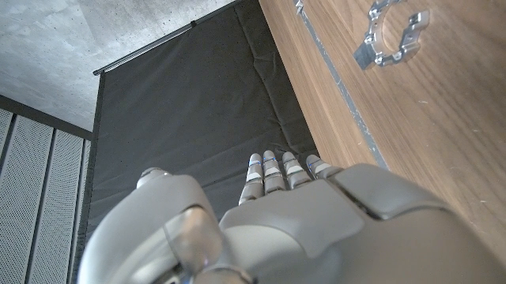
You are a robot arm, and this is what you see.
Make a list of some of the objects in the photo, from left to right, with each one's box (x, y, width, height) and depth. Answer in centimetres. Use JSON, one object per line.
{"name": "black fabric screen", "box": [80, 0, 236, 245], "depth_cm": 68.8}
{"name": "silver metal bracket", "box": [353, 0, 76, 69], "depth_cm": 18.2}

